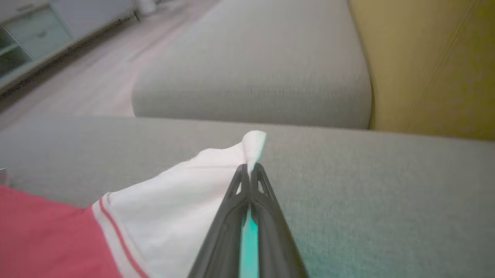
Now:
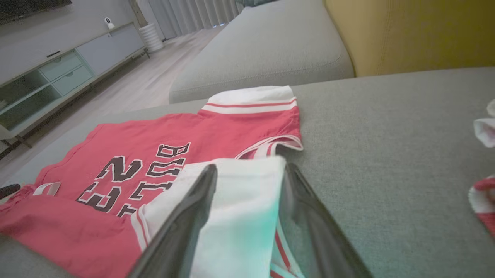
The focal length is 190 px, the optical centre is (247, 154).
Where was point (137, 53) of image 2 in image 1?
[125, 15]
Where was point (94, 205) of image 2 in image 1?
out of view
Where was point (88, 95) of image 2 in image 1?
[66, 59]
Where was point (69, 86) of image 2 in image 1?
[42, 48]
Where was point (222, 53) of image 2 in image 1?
[205, 45]
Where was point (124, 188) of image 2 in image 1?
out of view
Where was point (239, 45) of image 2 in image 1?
[229, 37]
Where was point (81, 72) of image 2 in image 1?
[57, 33]
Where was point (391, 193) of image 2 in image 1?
out of view
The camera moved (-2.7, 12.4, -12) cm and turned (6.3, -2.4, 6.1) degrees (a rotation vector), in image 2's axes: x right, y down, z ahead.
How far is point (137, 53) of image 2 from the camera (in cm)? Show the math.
In image 1: (125, 15)
Lens distortion: too large to triangulate
Depth ≈ 260.1 cm
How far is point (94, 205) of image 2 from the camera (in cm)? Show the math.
In image 1: out of view, so can't triangulate
Depth ≈ 22.9 cm
